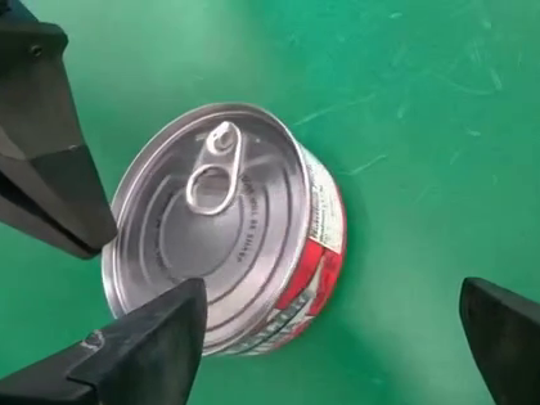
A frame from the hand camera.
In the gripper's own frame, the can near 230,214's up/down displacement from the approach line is 1.1 centimetres up.
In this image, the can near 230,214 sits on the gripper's left.
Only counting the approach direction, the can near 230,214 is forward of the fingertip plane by 3.5 centimetres.
